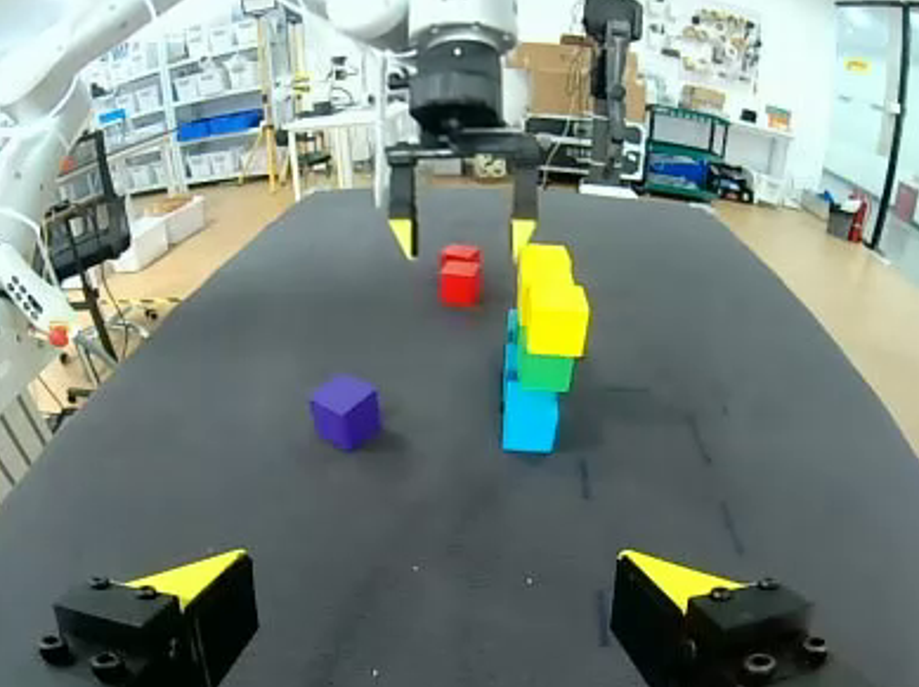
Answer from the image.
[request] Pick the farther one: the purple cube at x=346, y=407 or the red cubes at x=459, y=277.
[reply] the red cubes
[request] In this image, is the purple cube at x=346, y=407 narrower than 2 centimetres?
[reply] no
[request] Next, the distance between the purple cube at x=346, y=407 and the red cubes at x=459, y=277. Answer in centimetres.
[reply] 19 centimetres
